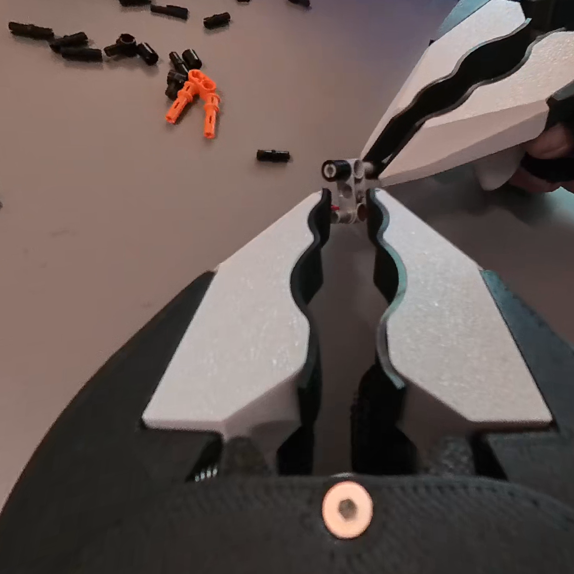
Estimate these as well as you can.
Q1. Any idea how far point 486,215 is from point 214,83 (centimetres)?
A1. 16.9 centimeters

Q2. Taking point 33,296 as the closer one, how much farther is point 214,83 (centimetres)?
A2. 4.0 centimeters

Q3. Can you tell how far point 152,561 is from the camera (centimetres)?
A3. 5.3 centimeters

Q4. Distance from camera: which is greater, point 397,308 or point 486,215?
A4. point 486,215

